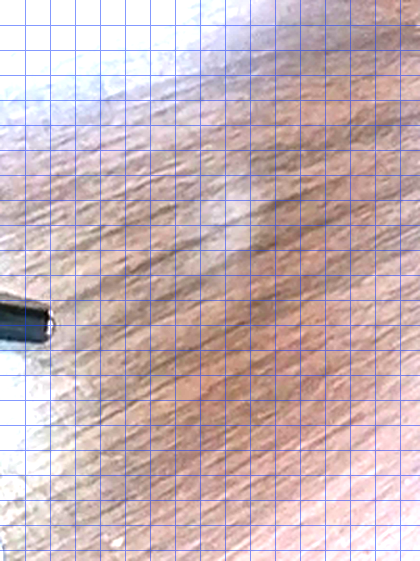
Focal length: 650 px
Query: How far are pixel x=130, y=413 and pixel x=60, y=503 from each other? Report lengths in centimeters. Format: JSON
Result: {"estimate_cm": 2.1}
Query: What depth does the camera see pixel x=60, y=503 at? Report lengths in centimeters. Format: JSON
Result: {"estimate_cm": 11.0}
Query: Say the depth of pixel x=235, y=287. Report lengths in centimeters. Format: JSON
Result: {"estimate_cm": 12.2}
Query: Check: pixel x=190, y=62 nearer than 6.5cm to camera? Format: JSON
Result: {"estimate": false}
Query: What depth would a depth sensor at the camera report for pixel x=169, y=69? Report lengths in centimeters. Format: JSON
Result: {"estimate_cm": 11.5}
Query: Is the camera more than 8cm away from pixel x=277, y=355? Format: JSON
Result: {"estimate": true}
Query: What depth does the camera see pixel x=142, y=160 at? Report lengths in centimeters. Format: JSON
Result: {"estimate_cm": 11.4}
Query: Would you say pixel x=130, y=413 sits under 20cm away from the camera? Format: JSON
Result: {"estimate": true}
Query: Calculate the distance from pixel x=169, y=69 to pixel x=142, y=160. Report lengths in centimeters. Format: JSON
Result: {"estimate_cm": 1.8}
